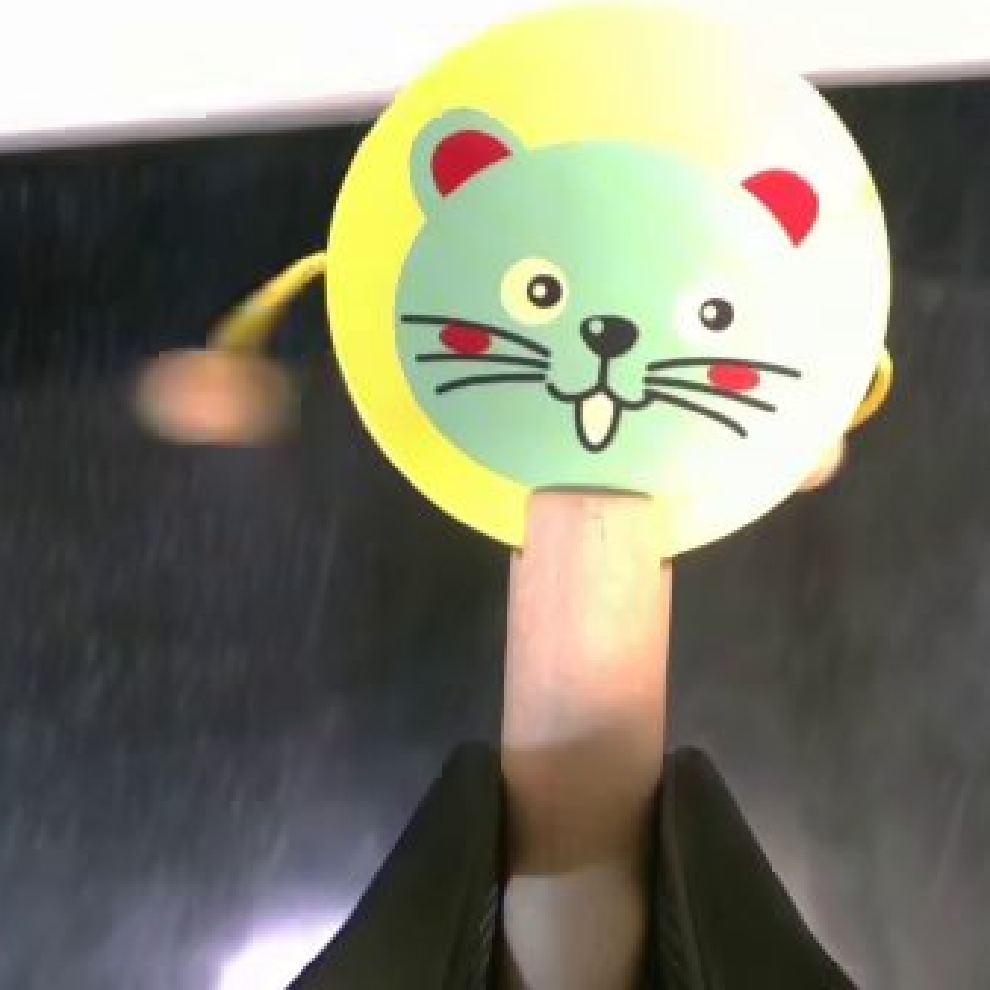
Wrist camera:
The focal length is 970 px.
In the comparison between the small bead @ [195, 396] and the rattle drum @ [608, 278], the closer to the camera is the rattle drum.
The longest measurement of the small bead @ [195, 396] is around four centimetres.
